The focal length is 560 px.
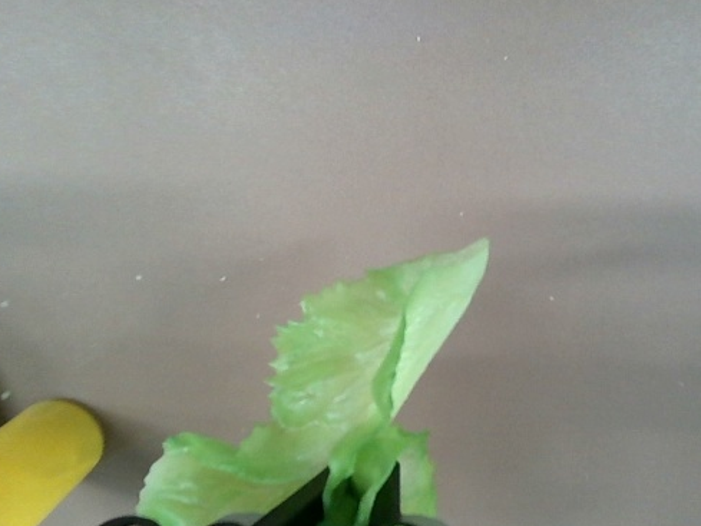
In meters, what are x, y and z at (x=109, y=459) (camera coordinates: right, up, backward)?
(-0.135, -0.111, -0.316)

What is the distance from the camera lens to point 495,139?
257 millimetres

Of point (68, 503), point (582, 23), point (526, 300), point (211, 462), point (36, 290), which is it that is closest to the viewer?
point (211, 462)

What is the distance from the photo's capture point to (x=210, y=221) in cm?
27.9

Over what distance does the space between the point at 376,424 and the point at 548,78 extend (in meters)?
0.181

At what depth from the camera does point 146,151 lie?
0.274 metres

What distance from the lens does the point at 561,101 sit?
0.250m

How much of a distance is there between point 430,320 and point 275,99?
6.07 inches

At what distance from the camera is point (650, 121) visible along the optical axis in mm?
248

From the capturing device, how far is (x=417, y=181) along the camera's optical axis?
26.5 centimetres

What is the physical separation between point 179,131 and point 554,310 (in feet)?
0.660

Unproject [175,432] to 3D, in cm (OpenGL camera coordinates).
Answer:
(-9.6, -9.3, -30.8)

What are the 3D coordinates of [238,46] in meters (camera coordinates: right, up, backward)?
(-0.050, 0.097, -0.259)

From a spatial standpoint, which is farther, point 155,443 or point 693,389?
point 155,443

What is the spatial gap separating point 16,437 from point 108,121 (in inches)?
6.12

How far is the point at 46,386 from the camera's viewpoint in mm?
309

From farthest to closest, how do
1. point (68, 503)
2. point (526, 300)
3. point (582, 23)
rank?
point (68, 503), point (526, 300), point (582, 23)

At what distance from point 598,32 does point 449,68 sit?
0.221 ft

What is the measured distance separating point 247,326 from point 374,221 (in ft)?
0.280

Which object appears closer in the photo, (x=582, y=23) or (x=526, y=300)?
(x=582, y=23)

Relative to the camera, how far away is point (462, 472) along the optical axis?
0.974 feet

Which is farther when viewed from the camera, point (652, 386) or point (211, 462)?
point (652, 386)

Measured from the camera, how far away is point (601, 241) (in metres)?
0.262
